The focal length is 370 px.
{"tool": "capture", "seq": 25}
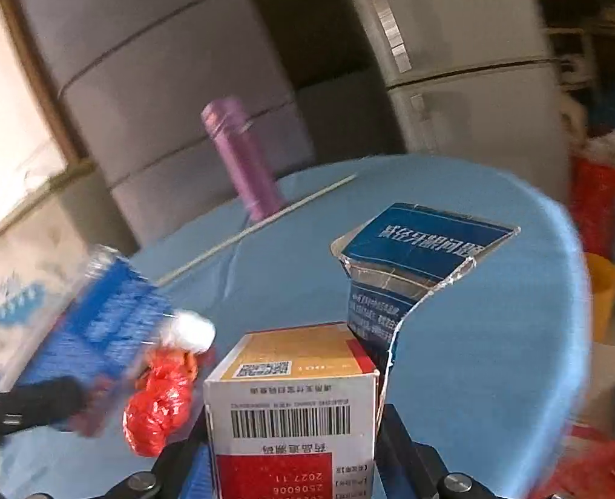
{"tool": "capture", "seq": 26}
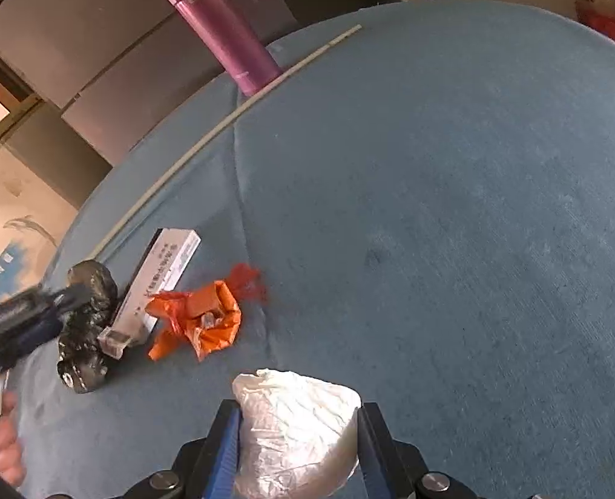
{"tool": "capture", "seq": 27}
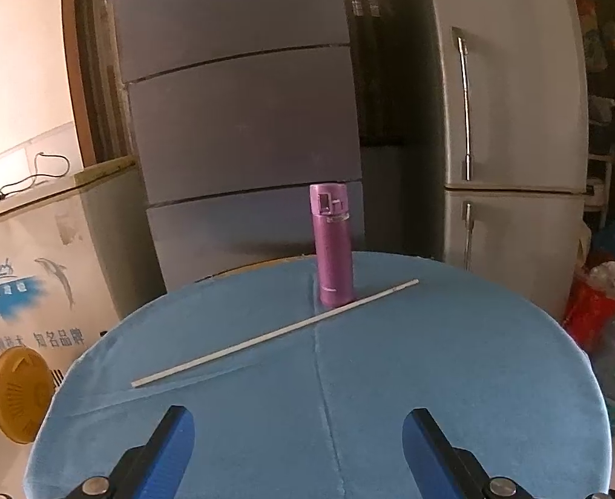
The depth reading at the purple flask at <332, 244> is 637 mm.
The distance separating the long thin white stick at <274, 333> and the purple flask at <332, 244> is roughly 180 mm.
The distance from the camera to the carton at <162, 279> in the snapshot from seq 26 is 280 mm.
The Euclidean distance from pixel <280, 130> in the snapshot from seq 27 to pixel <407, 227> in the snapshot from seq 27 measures 892 mm.
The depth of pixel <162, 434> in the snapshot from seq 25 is 256 mm.
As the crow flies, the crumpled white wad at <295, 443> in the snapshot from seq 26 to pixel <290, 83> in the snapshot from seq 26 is 454 mm.
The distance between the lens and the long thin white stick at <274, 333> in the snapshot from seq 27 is 608 mm.
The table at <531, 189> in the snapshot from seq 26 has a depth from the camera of 190 mm.
